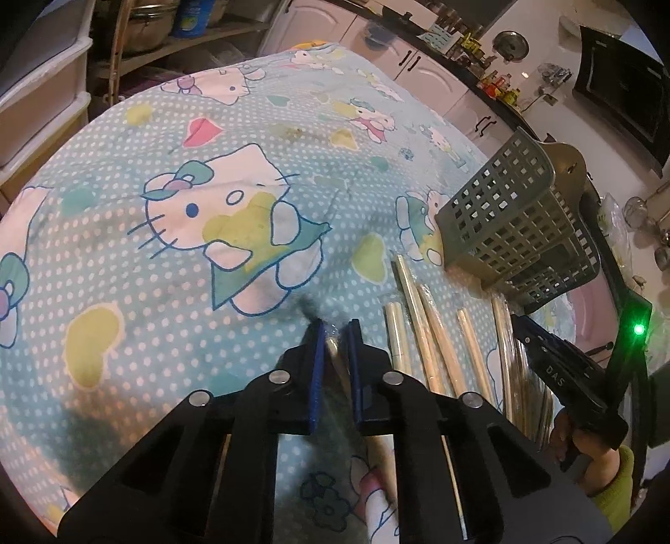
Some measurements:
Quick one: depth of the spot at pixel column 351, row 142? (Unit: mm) 221 mm
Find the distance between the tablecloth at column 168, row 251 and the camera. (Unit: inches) 4 in
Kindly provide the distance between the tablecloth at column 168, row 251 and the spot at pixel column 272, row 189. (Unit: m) 0.07 m
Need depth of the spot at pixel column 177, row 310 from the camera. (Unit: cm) 9 cm
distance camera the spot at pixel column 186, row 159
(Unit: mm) 127 mm
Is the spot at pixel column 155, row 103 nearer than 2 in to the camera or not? no
